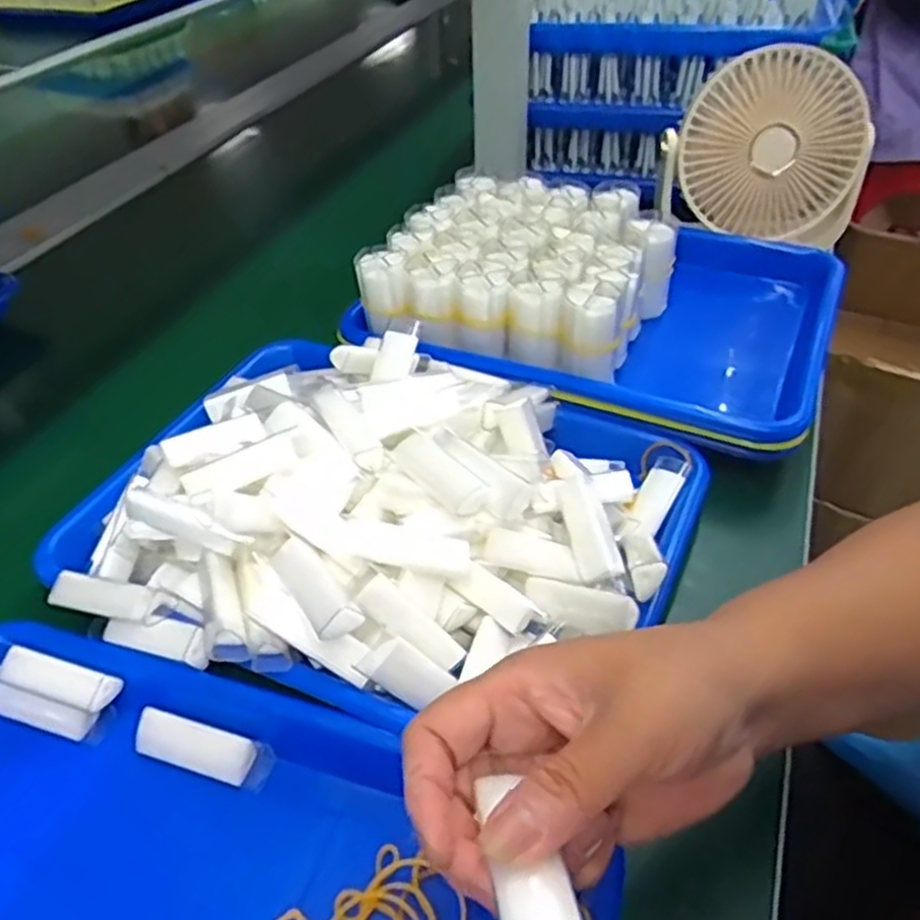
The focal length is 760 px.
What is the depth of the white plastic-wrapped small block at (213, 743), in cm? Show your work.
Endpoints: (136, 727), (269, 772)
Physical size ~ 6.5 cm
Size in the image = sqrt((269 - 136)**2 + (772 - 727)**2) = 140 px
Distance = focal length * physical size / size in the image = 760 * 6.5 / 140 = 35.3 cm
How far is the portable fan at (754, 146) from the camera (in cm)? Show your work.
Endpoints: (662, 145), (874, 145)
Physical size ~ 17.9 cm
Size in the image = 874 - 662 = 212 px
Distance = focal length * physical size / size in the image = 760 * 17.9 / 212 = 64.2 cm
